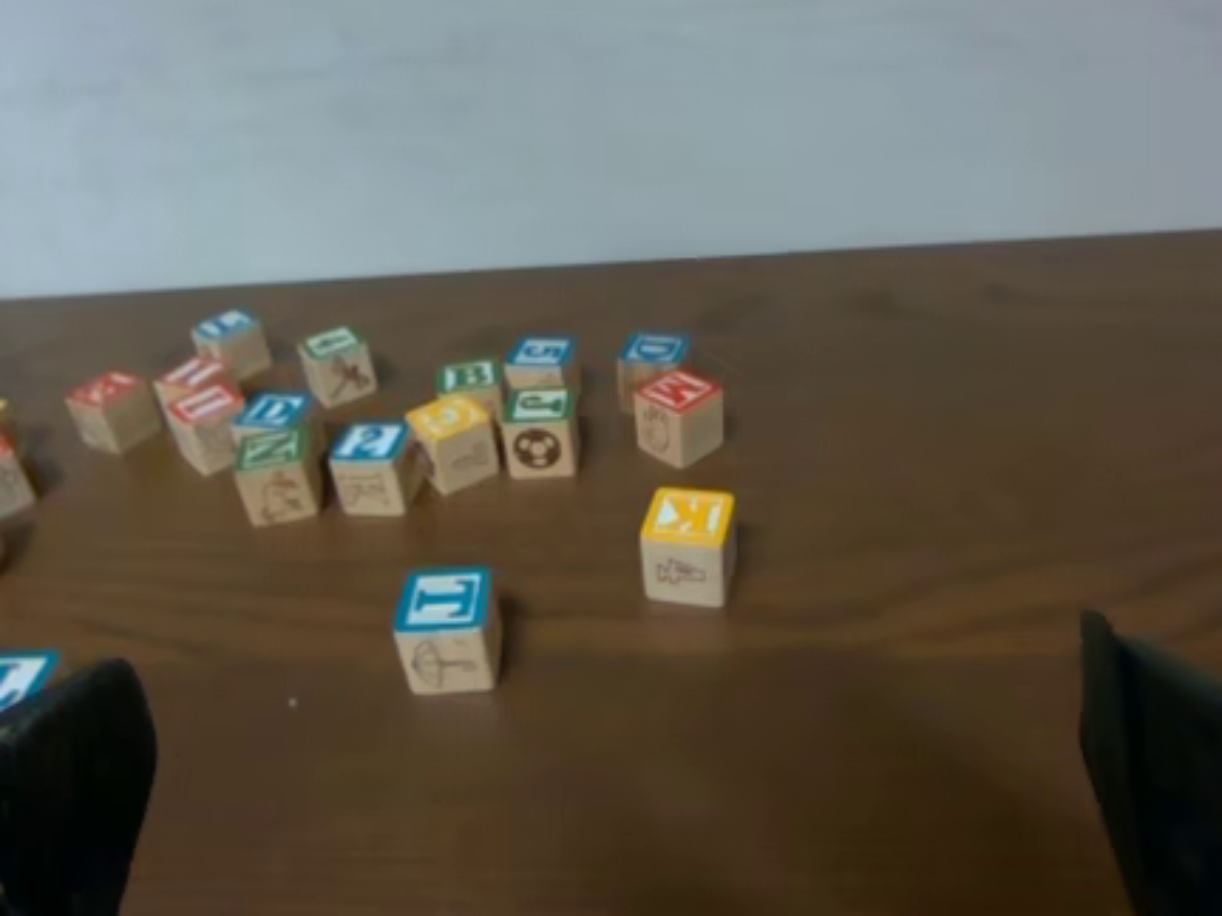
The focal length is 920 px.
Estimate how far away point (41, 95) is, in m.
0.594
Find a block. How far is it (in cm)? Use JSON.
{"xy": [446, 622], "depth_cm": 30.2}
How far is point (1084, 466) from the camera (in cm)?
38.6
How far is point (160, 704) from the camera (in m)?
0.324
